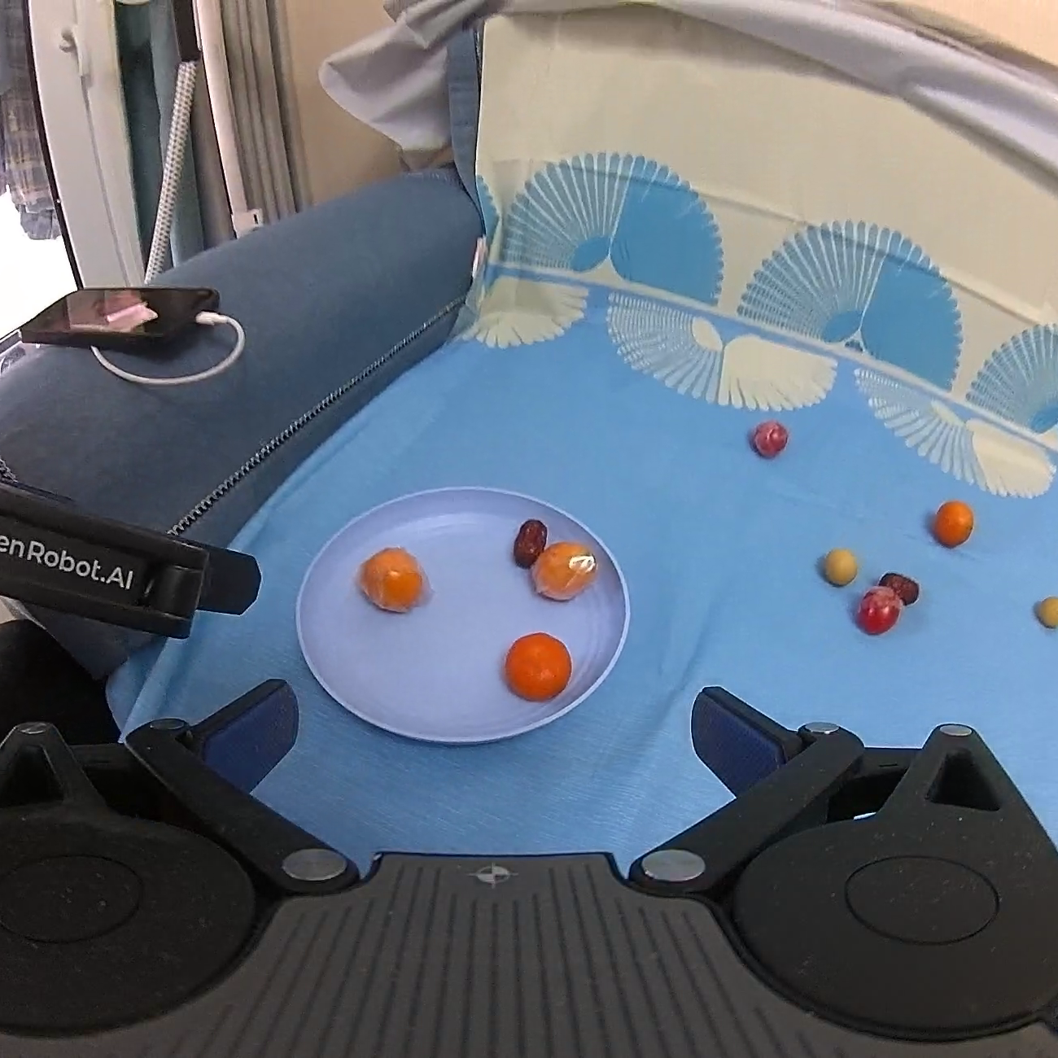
If the phone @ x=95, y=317 is struck on the side facing toward the orange @ x=539, y=666, which way does it get knocked from the camera's view, right or left? left
If this photo were rotated 90 degrees clockwise, would the phone be below or above the orange @ x=539, y=666? above
If the orange @ x=539, y=666 and the plate @ x=421, y=674 were each laid flat in a case, which would need the longer case, the orange @ x=539, y=666 or the plate @ x=421, y=674? the plate
Suppose the plate @ x=421, y=674 exactly fills one box and the orange @ x=539, y=666 exactly fills another. Which box holds the plate @ x=421, y=674, the bigger box or the smaller box? the bigger box
